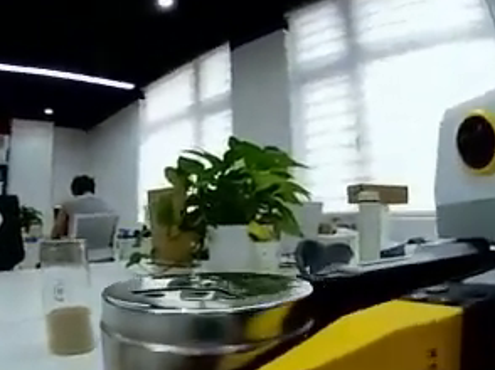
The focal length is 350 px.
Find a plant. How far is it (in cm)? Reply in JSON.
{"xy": [241, 187], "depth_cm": 85.6}
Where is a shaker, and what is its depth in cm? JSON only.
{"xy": [64, 268], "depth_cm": 33.7}
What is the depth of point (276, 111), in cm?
275.1
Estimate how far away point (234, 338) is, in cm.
7.0
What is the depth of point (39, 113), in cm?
477.5
